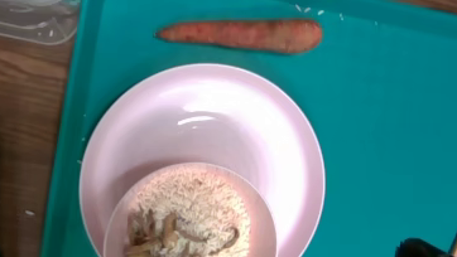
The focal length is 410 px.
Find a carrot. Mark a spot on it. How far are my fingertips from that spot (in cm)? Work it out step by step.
Where the fingertips would meet: at (195, 254), depth ≈ 9.5 cm
Carrot: at (283, 37), depth ≈ 30.4 cm
Forward = object depth - fingertip depth = 30.4 - 9.5 = 20.9 cm
Right of the fingertips ≈ 6.3 cm
Down from the fingertips ≈ -8.8 cm
Distance = √(forward² + right² + down²) = √(20.9² + 6.3² + (-8.8)²) = 23.5 cm
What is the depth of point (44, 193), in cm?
31.0
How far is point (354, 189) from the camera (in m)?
0.344
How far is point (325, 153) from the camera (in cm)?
33.9
